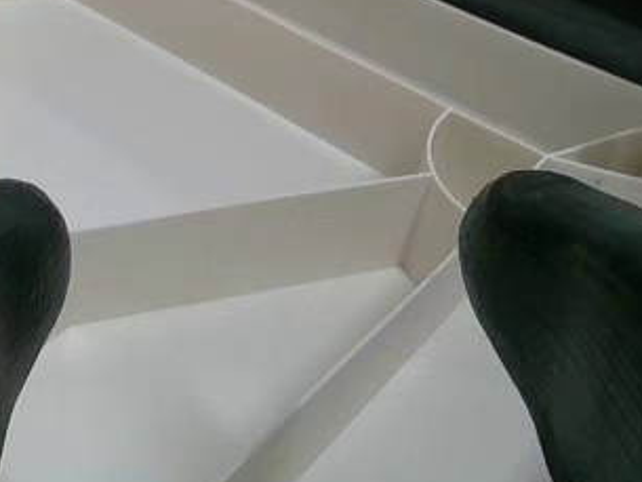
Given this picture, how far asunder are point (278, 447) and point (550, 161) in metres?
0.09

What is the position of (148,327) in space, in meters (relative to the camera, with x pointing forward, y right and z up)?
(0.192, -0.039, -0.019)

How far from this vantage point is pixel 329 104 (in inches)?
9.97

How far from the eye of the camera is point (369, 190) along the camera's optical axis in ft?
0.67

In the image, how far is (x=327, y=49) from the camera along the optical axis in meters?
0.25

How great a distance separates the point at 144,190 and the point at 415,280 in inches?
2.91

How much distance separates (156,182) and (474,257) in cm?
14.3

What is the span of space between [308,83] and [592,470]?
0.19 metres

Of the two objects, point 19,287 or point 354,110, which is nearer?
point 19,287

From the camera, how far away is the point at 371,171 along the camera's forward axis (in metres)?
0.25

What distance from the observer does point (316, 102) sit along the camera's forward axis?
0.838 feet

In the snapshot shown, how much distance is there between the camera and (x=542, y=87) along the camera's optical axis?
9.99 inches

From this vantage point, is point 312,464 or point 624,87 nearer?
point 312,464

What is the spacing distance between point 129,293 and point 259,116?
0.09m

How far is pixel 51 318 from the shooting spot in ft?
0.32

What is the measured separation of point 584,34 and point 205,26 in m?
0.14

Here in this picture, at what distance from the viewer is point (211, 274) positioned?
0.648ft

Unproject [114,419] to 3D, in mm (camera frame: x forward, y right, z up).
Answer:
(172, -41, -36)

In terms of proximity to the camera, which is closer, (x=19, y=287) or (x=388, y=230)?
(x=19, y=287)

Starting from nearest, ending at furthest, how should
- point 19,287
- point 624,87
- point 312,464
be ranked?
point 19,287 < point 312,464 < point 624,87

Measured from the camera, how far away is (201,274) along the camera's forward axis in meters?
0.20

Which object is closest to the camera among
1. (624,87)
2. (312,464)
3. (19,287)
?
(19,287)

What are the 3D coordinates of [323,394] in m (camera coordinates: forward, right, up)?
(0.170, 0.000, -0.029)
